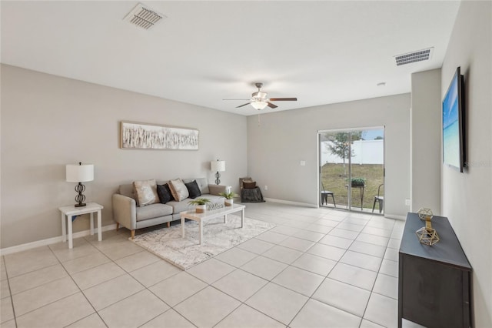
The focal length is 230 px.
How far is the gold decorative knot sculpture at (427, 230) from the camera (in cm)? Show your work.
Opposite edges: (421, 208), (431, 246)
True size ≈ 36.2 cm
Size in pixels = √((431 - 421)² + (246 - 208)²) = 39 px
Depth = focal length × true size / size in pixels = 230 × 36.2 / 39 = 213.5 cm
